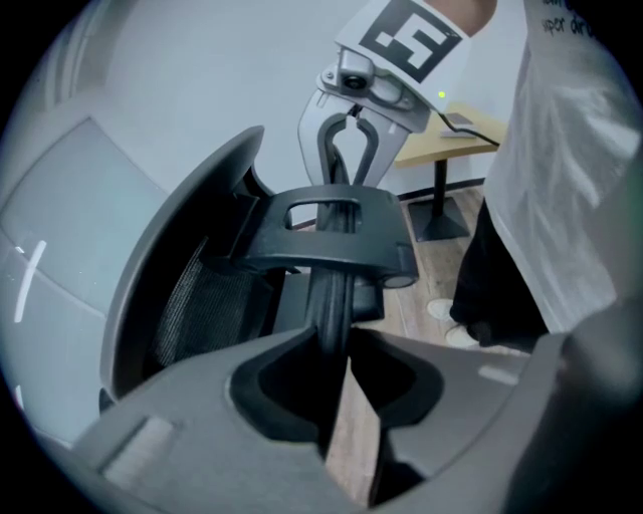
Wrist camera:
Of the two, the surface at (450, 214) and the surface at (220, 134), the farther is the surface at (450, 214).
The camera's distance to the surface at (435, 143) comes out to 0.468 metres.
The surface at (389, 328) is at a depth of 0.870 metres.
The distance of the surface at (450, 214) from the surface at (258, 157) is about 1.589 metres.
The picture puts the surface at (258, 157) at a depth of 1.009 metres.
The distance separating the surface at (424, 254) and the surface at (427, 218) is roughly 0.327 metres.
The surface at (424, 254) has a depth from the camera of 0.982 metres.
